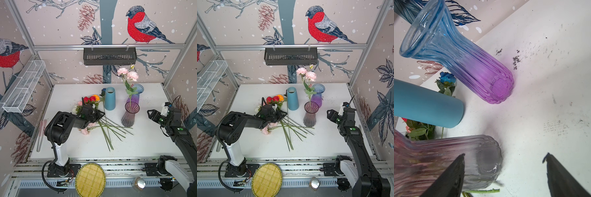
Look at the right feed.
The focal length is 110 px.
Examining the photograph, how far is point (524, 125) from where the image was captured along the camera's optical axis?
25.3cm

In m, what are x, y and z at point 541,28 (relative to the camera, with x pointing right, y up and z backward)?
(0.146, 0.194, -0.309)

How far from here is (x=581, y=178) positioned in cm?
16.6

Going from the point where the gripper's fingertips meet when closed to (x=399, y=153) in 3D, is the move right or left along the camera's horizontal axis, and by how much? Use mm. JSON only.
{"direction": "left", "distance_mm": 108}

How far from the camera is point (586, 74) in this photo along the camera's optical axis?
0.665ft

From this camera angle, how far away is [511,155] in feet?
0.819

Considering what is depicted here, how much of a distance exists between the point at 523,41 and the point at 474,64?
21.2cm

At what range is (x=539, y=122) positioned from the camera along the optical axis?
23.3cm

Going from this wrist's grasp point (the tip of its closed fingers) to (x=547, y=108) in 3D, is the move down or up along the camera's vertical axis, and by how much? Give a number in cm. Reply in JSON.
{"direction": "up", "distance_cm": 2.9}

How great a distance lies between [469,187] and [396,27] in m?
0.596

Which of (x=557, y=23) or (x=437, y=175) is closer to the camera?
(x=437, y=175)

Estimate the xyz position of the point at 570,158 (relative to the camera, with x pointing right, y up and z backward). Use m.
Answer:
(0.139, -0.099, -0.182)

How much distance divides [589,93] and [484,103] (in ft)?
0.882

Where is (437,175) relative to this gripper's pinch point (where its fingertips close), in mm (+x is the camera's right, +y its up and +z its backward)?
(-84, -49, -67)

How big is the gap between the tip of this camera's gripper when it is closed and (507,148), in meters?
0.180

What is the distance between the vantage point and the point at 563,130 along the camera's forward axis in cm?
20.1

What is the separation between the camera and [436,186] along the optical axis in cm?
6.7

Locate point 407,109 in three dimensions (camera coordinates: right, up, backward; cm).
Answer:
(-19.8, -2.4, -28.9)

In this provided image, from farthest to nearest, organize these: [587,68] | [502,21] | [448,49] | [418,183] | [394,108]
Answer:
[502,21], [394,108], [587,68], [448,49], [418,183]

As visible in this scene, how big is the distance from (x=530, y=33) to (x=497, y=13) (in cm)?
19.3

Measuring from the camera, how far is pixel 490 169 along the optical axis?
0.772ft

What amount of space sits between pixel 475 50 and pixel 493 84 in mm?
75

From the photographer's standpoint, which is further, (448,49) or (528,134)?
(528,134)

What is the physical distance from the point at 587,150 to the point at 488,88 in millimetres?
214

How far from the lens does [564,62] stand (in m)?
0.237

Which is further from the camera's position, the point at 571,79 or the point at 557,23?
the point at 557,23

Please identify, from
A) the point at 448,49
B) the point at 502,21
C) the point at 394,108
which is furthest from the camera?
the point at 502,21
